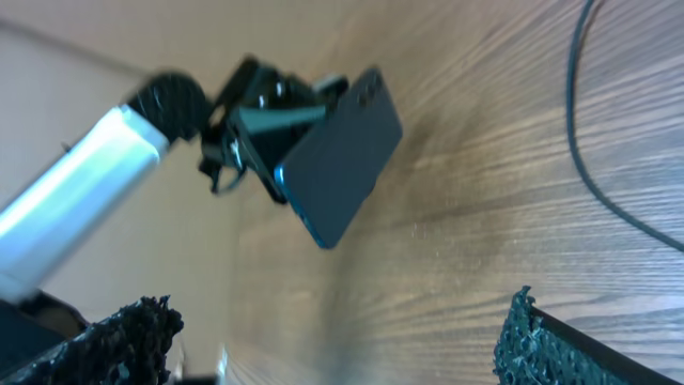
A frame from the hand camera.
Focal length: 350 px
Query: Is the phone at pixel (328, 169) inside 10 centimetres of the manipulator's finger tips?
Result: No
